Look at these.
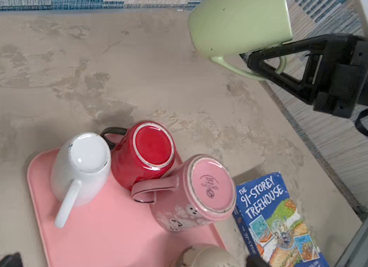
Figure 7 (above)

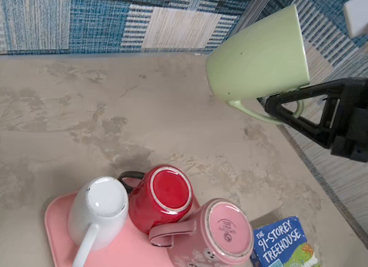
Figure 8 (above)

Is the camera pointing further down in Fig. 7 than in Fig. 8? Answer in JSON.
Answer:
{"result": "yes"}
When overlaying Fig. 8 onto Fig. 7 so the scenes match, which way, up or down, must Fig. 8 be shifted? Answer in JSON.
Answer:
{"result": "up"}
